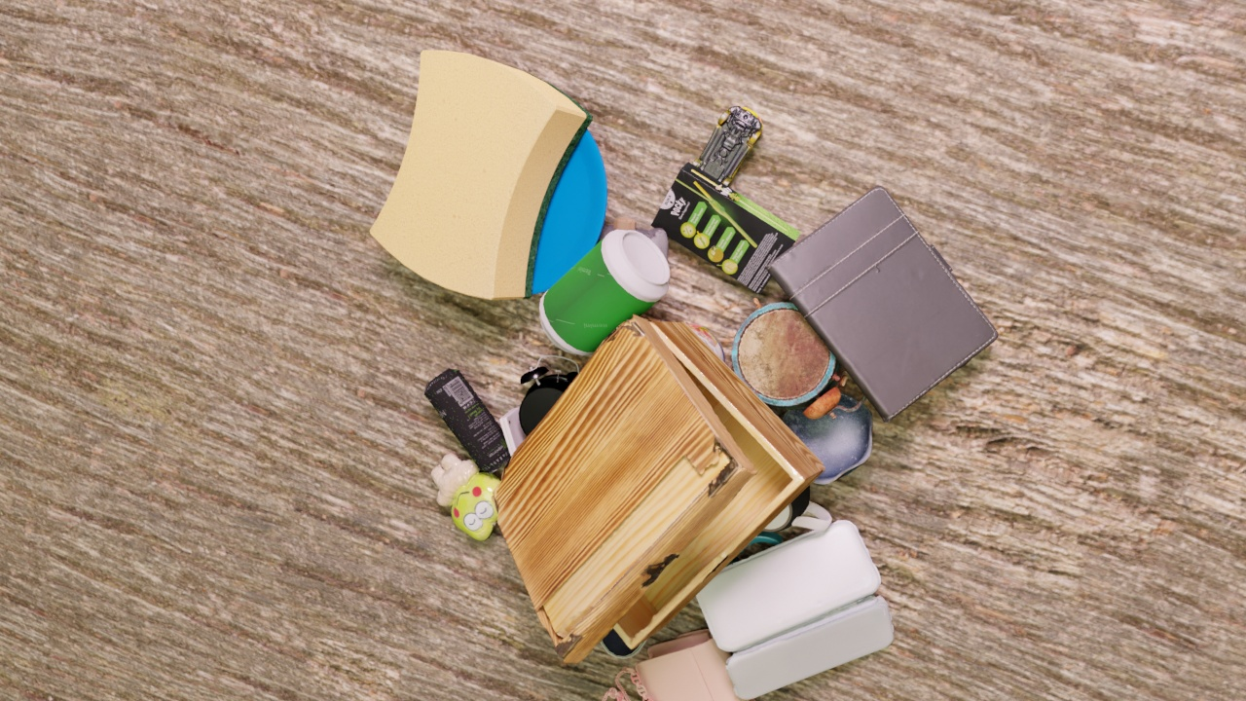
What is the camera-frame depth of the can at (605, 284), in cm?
96.6
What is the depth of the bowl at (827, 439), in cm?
101.4
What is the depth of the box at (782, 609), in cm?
104.9
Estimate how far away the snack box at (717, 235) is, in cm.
100.0
